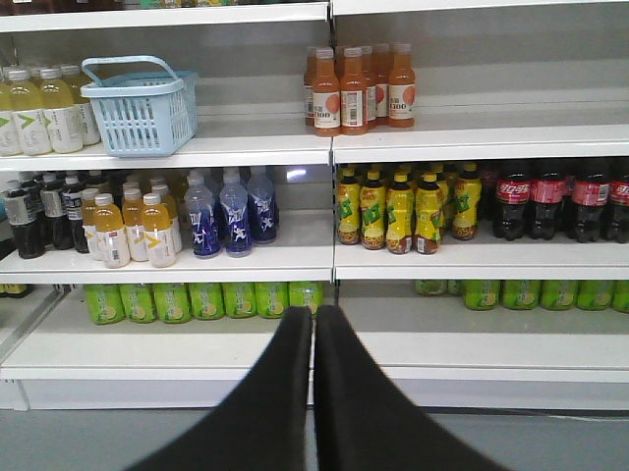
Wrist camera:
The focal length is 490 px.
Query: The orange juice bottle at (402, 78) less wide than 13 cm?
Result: Yes
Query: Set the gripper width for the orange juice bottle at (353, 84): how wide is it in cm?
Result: 5.5
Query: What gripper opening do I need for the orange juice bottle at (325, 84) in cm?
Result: 6.2
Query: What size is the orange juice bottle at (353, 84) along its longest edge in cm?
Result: 19.9
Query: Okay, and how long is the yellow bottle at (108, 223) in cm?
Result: 19.1
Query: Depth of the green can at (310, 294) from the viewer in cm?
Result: 140.1
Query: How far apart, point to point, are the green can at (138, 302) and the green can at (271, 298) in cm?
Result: 38.7
